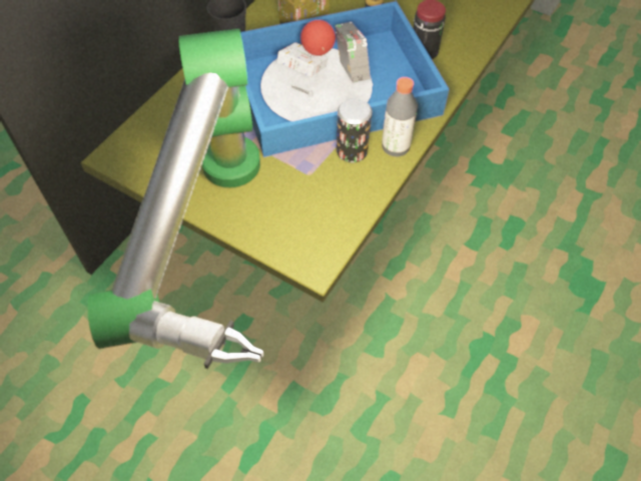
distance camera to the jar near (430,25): 143 centimeters
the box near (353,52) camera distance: 132 centimeters
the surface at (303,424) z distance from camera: 167 centimeters
